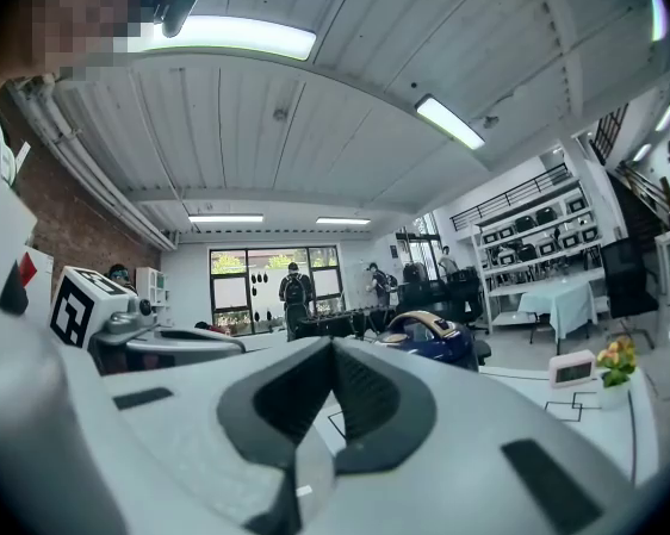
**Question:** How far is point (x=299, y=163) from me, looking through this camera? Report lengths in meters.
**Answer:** 2.141

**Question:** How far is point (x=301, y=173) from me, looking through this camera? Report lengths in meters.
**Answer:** 2.351

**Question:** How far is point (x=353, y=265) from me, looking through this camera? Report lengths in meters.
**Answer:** 5.066

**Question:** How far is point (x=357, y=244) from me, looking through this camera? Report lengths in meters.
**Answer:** 5.179

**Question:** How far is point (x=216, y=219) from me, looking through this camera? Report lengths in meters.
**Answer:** 2.460

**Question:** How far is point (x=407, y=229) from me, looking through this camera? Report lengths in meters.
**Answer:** 5.140

